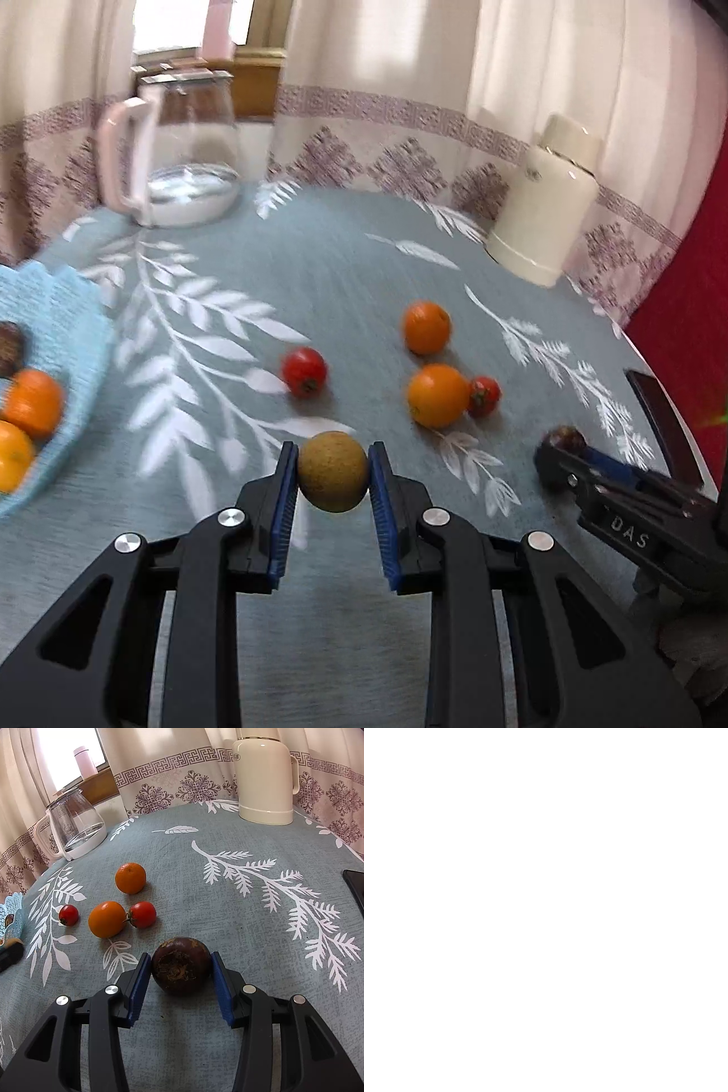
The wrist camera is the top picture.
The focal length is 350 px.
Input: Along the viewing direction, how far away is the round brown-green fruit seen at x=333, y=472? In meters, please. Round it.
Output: 0.10 m
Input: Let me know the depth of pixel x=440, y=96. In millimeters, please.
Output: 452 mm
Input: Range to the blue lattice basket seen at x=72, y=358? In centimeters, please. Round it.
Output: 16 cm
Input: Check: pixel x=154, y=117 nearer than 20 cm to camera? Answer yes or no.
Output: No
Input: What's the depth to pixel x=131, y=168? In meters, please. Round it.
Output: 0.27 m
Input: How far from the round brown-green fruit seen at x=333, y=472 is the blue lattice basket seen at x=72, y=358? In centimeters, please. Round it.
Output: 19 cm
